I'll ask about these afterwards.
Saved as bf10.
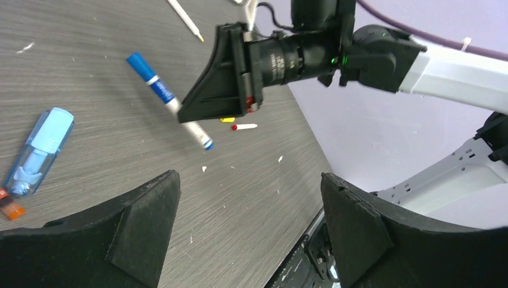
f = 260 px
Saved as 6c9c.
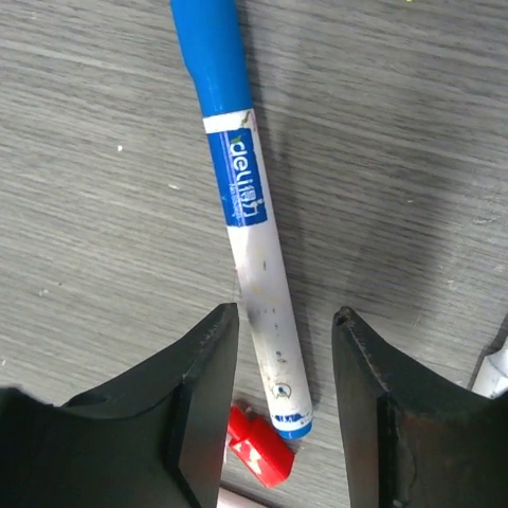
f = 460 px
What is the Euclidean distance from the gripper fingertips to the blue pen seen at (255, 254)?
24 mm

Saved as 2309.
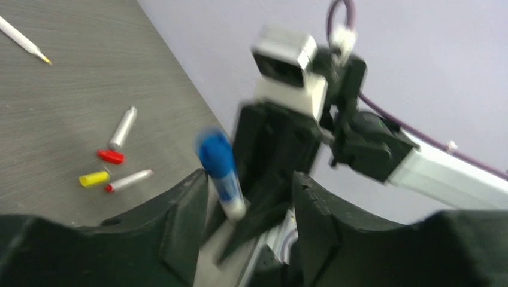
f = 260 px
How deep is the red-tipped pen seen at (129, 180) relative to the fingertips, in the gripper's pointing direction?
113 mm

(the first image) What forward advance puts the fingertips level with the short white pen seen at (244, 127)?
272 mm

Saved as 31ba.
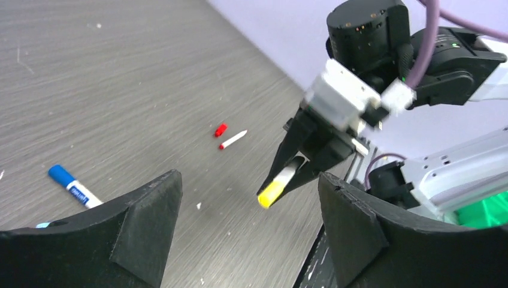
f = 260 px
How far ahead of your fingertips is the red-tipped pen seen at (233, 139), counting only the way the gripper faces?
252 mm

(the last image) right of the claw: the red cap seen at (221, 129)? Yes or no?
No

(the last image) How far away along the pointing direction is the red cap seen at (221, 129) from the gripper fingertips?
263 mm

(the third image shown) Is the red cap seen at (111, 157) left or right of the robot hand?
Left

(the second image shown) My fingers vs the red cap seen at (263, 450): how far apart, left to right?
7 mm to the left

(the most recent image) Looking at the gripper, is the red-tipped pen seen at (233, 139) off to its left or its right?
Left

